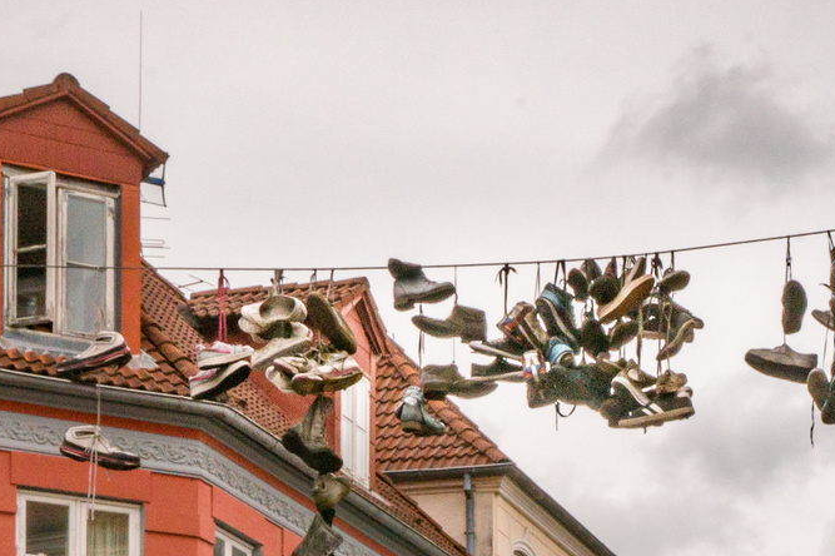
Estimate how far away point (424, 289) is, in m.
11.812
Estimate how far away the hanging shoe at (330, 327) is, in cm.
1175.8
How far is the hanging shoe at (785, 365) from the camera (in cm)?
1123.0
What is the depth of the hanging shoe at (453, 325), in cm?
1136.7
